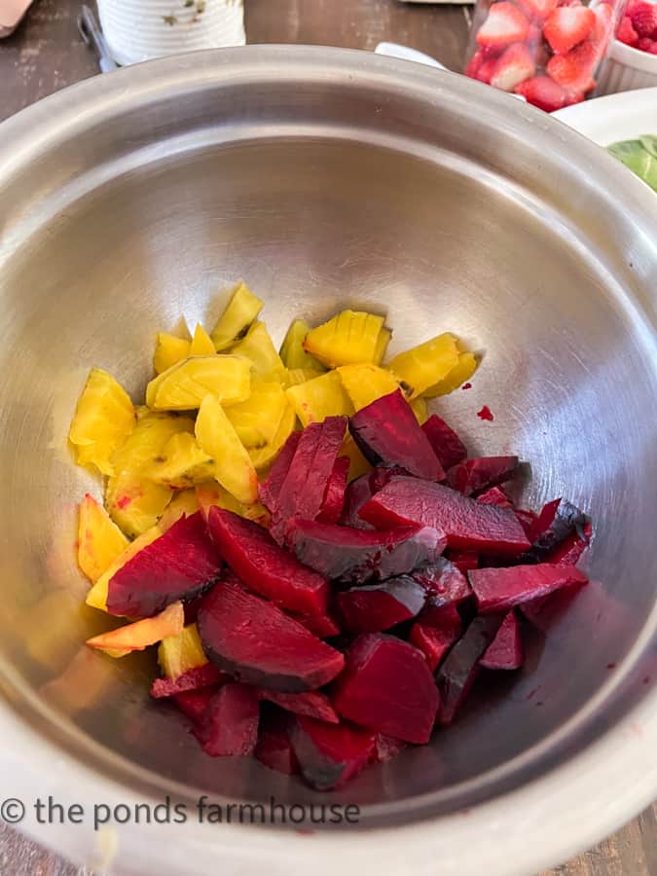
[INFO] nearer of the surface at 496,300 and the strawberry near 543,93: The surface at 496,300
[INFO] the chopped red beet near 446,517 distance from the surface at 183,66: 7.0 inches
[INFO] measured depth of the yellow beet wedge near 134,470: 14.3 inches
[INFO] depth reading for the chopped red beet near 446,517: 13.3 inches
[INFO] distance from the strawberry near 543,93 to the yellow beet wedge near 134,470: 11.1 inches
